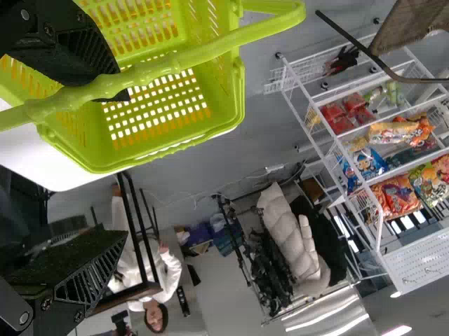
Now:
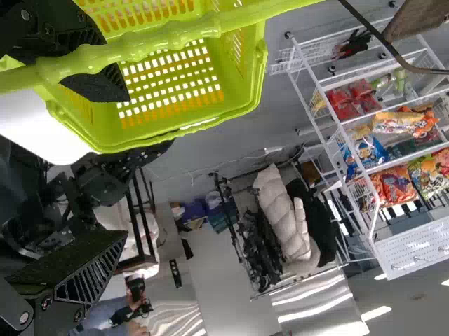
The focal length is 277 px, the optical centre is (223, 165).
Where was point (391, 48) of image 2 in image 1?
[378, 61]
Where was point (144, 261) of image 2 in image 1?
[149, 288]
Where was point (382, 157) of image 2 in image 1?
[382, 168]
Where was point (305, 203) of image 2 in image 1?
[310, 220]
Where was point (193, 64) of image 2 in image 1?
[180, 85]
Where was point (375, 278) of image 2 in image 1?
[391, 296]
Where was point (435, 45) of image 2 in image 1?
[422, 57]
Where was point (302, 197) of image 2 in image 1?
[307, 215]
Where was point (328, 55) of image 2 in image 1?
[320, 72]
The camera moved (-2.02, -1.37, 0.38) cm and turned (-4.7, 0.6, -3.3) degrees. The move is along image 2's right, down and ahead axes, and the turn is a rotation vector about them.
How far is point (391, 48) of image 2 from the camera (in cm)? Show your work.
Match in image 1: (378, 61)
Lens distortion: small
Corrected for the turn = (378, 61) rotated by (4.7, -0.6, 3.3) degrees = (386, 44)
Disparity in x = 386 − 391 = -5 px, too small to triangulate
Estimated depth ≈ 131.5 cm
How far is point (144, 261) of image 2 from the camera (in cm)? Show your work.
Match in image 1: (149, 288)
Lens distortion: small
Corrected for the turn = (149, 288) rotated by (4.7, -0.6, 3.3) degrees = (142, 258)
Disparity in y = 258 − 261 = -3 px, too small to triangulate
Estimated depth ≈ 163.7 cm
